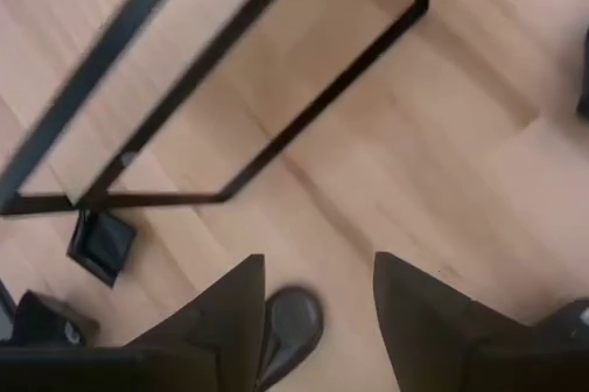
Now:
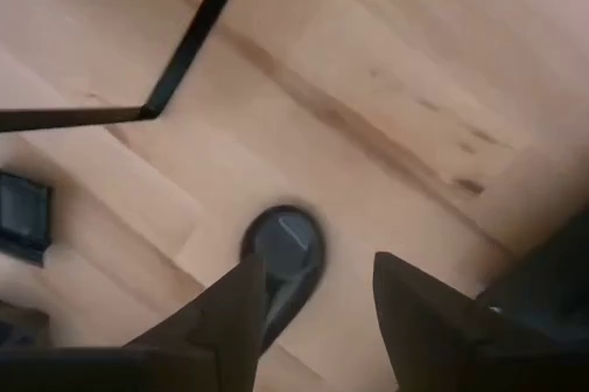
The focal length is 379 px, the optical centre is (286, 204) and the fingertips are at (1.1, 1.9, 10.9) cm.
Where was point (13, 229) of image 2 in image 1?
[100, 255]
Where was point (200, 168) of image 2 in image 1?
[244, 244]
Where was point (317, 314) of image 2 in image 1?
[308, 377]
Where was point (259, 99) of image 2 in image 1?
[296, 205]
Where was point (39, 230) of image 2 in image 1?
[117, 260]
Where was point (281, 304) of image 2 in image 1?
[279, 363]
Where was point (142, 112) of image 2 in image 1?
[216, 197]
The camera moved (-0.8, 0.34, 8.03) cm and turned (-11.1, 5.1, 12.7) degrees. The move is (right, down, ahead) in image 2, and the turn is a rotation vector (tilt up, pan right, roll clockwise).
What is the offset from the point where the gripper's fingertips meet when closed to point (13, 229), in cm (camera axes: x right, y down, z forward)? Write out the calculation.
In image 1: (100, 255)
Lens distortion: small
With the camera's turn undone = (100, 255) rotated by (11.1, -5.1, -12.7) degrees = (69, 227)
Disparity in x = 69 − 13 = 56 px
Pixels from centre = 69 − 286 = -217 px
Depth = (focal length × move right − pixels from centre × move ahead) ÷ disparity = (379 × (-0.8) − (-217) × 8.03) ÷ 56 = (-303.2 − (-1742.51)) ÷ 56 = 1439.31 ÷ 56 = 25.7 cm
Right of the camera ≈ -18.7 cm
Down from the camera ≈ 1.7 cm
Offset = (right, down, depth) − fingertips = (-18.7, 1.7, 25.7) − (1.1, 1.9, 10.9) = (-19.8, -0.2, 14.8) cm
Between the fingers? no
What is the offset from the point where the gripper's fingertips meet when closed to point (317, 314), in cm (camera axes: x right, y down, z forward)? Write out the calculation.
In image 1: (308, 377)
Lens distortion: small
With the camera's turn undone = (308, 377) rotated by (11.1, -5.1, -12.7) degrees = (301, 290)
Disparity in y = 290 − 314 = -24 px
Pixels from centre = 290 − 204 = 86 px
Depth = (focal length × move down − pixels from centre × move ahead) ÷ disparity = (379 × 0.34 − 86 × 8.03) ÷ (-24) = (128.86 − 690.58) ÷ (-24) = -561.72 ÷ (-24) = 23.4 cm
Right of the camera = (x − centre x) × depth ÷ focal length = (317 − 286) × 23.4 ÷ 379 = 1.9 cm
Down from the camera = (y − centre y) × depth ÷ focal length = (314 − 204) × 23.4 ÷ 379 = 6.8 cm
Offset = (right, down, depth) − fingertips = (1.9, 6.8, 23.4) − (1.1, 1.9, 10.9) = (0.8, 4.9, 12.5) cm
Between the fingers? no
